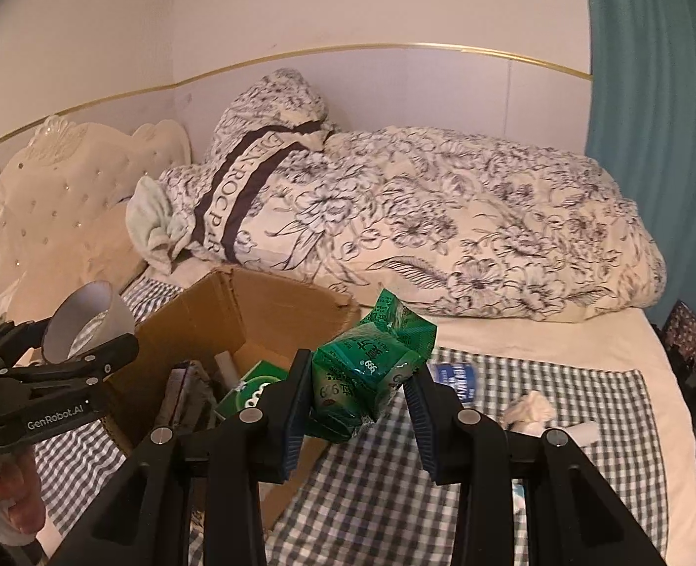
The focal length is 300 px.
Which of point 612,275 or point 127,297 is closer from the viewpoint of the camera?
point 612,275

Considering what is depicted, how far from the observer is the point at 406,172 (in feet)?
1.934

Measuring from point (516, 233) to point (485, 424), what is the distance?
531mm

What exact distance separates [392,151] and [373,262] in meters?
0.283

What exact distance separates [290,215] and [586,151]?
1.092 meters

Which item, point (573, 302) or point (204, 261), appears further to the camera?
point (204, 261)

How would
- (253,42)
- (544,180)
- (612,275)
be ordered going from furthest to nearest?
(253,42) > (544,180) > (612,275)

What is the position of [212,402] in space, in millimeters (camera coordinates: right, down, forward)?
(-170, 149, 335)

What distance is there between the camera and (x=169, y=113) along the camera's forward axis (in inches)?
53.47

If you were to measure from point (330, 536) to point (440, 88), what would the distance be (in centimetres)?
125.0

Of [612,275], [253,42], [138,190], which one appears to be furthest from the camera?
[253,42]

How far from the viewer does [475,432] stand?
0.217 feet

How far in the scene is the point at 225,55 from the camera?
1126mm

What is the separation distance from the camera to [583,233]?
0.464 meters

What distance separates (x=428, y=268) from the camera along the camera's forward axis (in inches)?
19.41

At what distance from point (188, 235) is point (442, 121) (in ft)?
3.105

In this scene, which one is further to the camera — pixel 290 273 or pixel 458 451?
pixel 290 273

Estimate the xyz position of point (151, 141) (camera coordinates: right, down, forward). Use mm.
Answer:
(-1046, -743, 1242)

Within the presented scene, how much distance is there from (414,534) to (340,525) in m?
0.079

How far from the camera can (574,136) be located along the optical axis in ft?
2.623

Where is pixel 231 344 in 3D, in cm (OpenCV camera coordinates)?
(-18.7, 9.8, 45.8)

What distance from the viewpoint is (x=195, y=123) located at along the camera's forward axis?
1.406 metres

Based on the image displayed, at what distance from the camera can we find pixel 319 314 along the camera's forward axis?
1.219 ft
